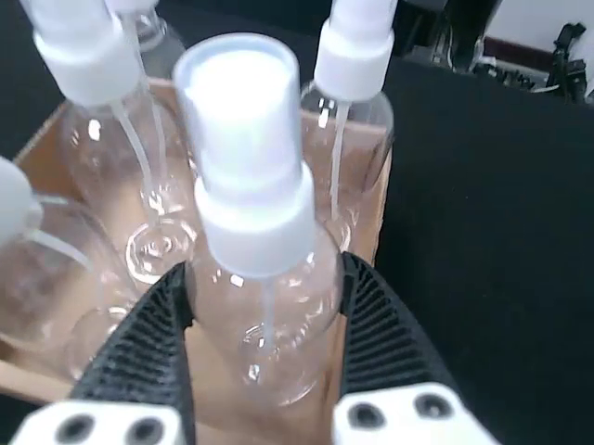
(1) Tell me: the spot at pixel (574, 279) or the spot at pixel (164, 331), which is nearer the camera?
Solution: spot at pixel (164, 331)
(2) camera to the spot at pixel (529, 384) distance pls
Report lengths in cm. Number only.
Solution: 18.8
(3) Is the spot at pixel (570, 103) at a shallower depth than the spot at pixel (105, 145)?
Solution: no
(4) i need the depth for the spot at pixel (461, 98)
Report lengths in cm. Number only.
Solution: 29.8
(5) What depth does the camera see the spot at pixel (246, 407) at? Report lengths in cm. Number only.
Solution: 17.7
